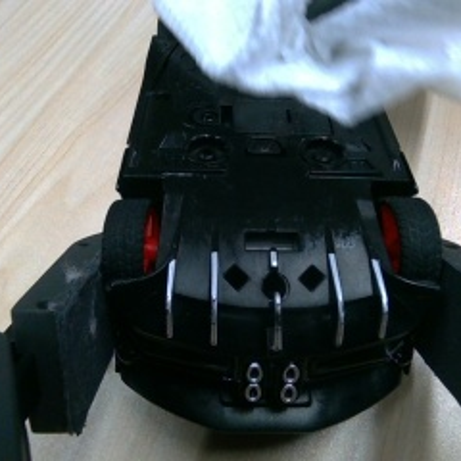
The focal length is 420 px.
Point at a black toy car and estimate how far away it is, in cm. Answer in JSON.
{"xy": [271, 292], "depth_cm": 7.0}
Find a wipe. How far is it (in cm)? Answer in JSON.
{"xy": [348, 60], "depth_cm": 10.4}
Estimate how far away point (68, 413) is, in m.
0.068
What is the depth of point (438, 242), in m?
0.076
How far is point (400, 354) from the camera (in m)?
0.081
